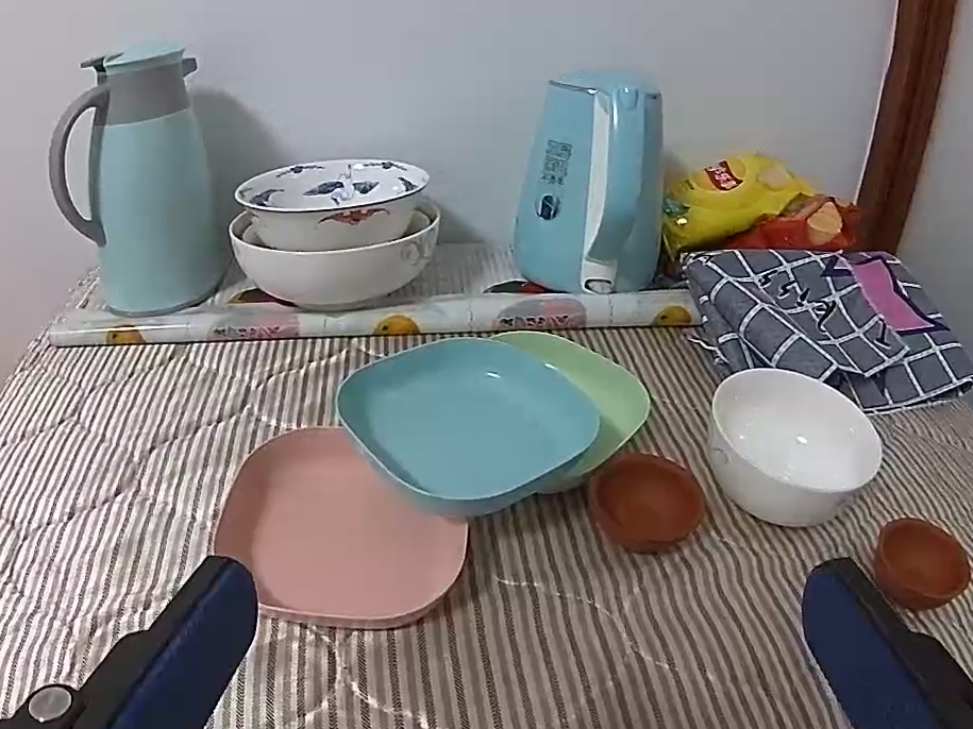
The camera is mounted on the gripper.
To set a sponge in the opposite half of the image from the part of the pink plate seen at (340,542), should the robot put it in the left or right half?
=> right
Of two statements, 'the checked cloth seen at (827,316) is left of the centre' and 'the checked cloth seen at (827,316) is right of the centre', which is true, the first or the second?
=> the second
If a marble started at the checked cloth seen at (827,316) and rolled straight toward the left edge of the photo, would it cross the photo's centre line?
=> yes
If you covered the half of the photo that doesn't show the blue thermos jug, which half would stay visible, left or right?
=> left
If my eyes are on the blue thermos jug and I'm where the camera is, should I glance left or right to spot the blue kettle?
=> right
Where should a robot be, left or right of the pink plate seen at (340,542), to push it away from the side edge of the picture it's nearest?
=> left
